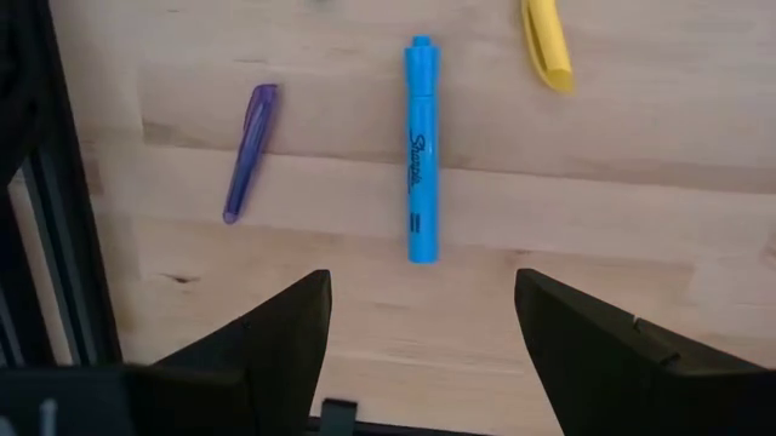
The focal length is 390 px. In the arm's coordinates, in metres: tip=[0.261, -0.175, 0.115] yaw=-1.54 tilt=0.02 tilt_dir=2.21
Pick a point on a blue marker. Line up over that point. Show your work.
Blue marker: at (420, 148)
Going straight down, the gripper lands at: (414, 184)
Offset right in the image ≈ 0.003 m
Offset up in the image ≈ 0.020 m
Image right, in the arm's axes = (cos(yaw), sin(yaw)) = (cos(-1.54), sin(-1.54)) = (0.031, -1.000)
Image up, in the arm's axes = (-sin(yaw), cos(yaw)) = (1.000, 0.031)
Move = offset right × image right + offset up × image up = 0.003 × (0.031, -1.000) + 0.020 × (1.000, 0.031) = (0.020, -0.002) m
Target = tip + move = (0.261, -0.175) + (0.020, -0.002) = (0.281, -0.177) m
Distance to move = √(0.020² + (-0.002)²) = 0.02010 m
Lined up before moving (within 0.02 m)? 0.02010 ≥ 0.02, so no
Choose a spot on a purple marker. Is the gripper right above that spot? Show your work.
Purple marker: at (249, 153)
Going straight down, the gripper lands at: (414, 184)
Offset right in the image ≈ -0.095 m
Offset up in the image ≈ 0.015 m
Image right, in the arm's axes = (cos(yaw), sin(yaw)) = (cos(-1.54), sin(-1.54)) = (0.031, -1.000)
Image up, in the arm's axes = (-sin(yaw), cos(yaw)) = (1.000, 0.031)
Move = offset right × image right + offset up × image up = -0.095 × (0.031, -1.000) + 0.015 × (1.000, 0.031) = (0.012, 0.095) m
Target = tip + move = (0.261, -0.175) + (0.012, 0.095) = (0.273, -0.080) m
Distance to move = √(0.012² + 0.095²) = 0.096 m
Lined up (within 0.02 m)? 0.096 ≥ 0.02, so no
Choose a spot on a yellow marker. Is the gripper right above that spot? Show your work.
Yellow marker: at (547, 44)
Going straight down, the gripper lands at: (414, 184)
Offset right in the image ≈ 0.065 m
Offset up in the image ≈ 0.070 m
Image right, in the arm's axes = (cos(yaw), sin(yaw)) = (cos(-1.54), sin(-1.54)) = (0.031, -1.000)
Image up, in the arm's axes = (-sin(yaw), cos(yaw)) = (1.000, 0.031)
Move = offset right × image right + offset up × image up = 0.065 × (0.031, -1.000) + 0.070 × (1.000, 0.031) = (0.072, -0.063) m
Target = tip + move = (0.261, -0.175) + (0.072, -0.063) = (0.333, -0.238) m
Distance to move = √(0.072² + (-0.063)²) = 0.096 m
Lined up (within 0.02 m)? 0.096 ≥ 0.02, so no
